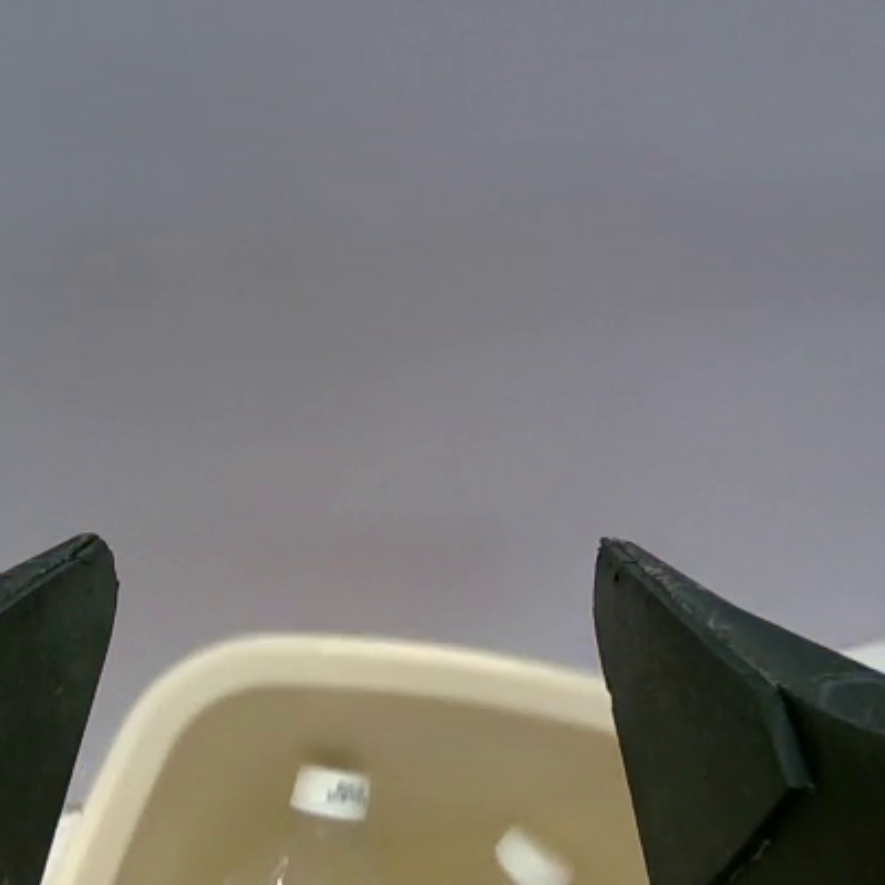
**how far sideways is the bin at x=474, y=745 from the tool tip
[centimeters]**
right by 3.7 centimeters

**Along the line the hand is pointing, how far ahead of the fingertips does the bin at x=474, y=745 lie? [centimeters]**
approximately 3.1 centimeters

